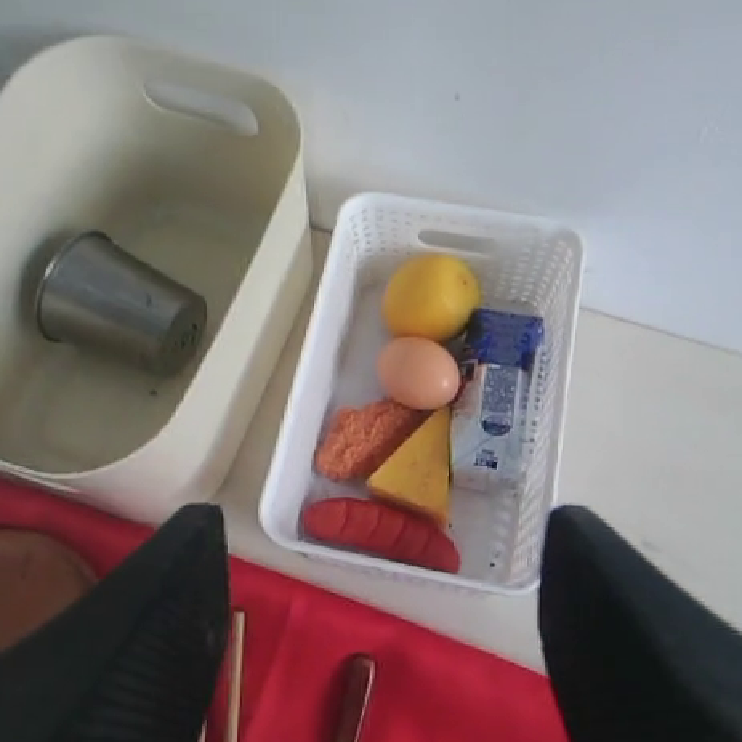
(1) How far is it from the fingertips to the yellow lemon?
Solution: About 14.6 inches straight-line.
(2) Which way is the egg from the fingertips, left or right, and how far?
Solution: Estimate: 1.0 inches to the right.
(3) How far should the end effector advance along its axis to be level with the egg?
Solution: Still 13.1 inches.
